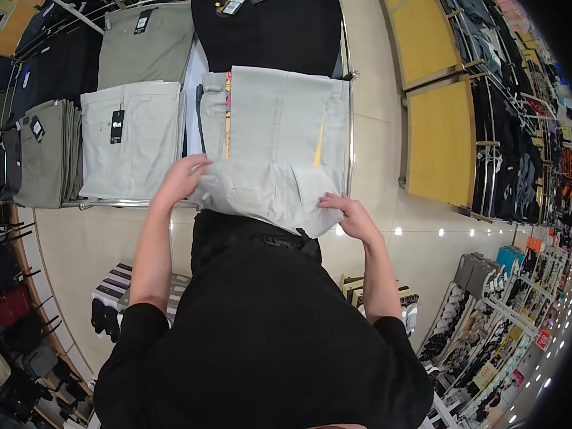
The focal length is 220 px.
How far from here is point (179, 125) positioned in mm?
530

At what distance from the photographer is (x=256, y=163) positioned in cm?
52.8

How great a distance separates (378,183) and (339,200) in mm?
1088

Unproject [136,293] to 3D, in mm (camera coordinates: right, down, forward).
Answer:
(-254, 139, 296)

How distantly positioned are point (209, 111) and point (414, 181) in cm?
125.5

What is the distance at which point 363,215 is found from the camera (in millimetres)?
430

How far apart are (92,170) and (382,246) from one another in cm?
83.3

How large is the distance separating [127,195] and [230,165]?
0.327m

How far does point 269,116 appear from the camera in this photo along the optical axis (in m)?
0.480

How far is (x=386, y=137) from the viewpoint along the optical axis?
134.5 cm

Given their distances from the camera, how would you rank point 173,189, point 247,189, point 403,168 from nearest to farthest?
point 173,189, point 247,189, point 403,168

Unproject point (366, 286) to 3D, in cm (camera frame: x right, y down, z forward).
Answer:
(17.7, 15.2, 43.2)

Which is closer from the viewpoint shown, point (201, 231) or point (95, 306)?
point (201, 231)

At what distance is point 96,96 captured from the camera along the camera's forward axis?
0.406 meters

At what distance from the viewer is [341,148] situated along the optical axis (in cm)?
56.4

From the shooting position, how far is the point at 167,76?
478 millimetres

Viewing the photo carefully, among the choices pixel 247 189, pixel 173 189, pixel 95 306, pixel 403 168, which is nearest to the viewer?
pixel 173 189

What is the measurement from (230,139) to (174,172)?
0.620 feet

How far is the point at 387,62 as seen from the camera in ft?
3.945

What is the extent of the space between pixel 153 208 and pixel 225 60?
1.175 feet

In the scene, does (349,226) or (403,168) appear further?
(403,168)

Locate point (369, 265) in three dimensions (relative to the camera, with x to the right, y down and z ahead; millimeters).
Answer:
(178, 106, 433)

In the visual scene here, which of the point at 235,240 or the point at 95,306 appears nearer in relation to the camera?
the point at 235,240
